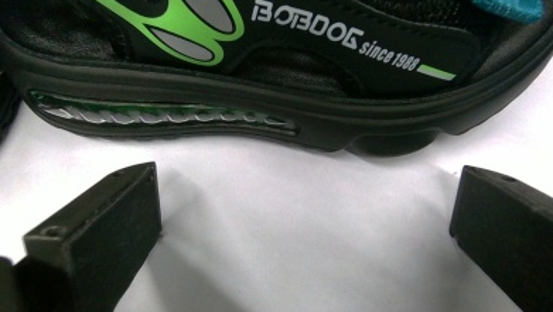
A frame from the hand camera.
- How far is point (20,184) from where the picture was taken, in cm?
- 11.1 centimetres
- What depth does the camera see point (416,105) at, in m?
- 0.092 metres
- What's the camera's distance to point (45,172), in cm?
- 11.3 centimetres
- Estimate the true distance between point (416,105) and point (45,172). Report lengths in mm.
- 131 millimetres
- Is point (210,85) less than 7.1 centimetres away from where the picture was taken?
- no
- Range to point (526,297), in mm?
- 67 millimetres
